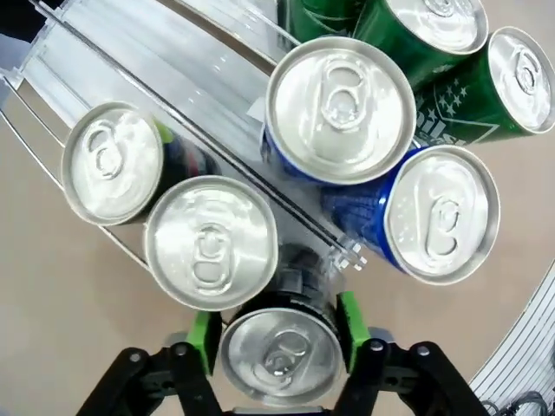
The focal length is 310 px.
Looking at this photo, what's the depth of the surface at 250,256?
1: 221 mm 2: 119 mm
2
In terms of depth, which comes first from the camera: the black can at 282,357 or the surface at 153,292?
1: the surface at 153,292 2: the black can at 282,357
2
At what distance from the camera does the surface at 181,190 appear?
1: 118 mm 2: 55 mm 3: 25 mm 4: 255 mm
1
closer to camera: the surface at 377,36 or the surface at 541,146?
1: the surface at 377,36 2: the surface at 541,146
1
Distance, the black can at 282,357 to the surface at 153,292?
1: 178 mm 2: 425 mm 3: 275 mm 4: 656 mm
1
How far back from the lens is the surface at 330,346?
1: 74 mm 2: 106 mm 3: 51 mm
2
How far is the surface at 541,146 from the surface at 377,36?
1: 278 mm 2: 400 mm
1
